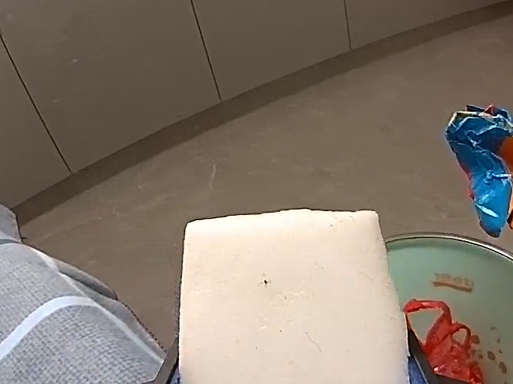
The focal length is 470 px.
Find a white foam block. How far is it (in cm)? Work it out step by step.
Location: (292, 333)
Edge pixels: (179, 324), (403, 319)
Span in pixels = sqrt((403 - 179)^2 + (324 - 319)^2) = 224 px
Actual span: about 5.4 cm
Distance = focal length * actual span / span in pixels = 470 * 5.4 / 224 = 11.3 cm
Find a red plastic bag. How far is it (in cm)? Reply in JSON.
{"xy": [451, 357], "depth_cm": 40.3}
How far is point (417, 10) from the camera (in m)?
1.270
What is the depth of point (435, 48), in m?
1.353
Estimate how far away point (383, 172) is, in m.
1.007
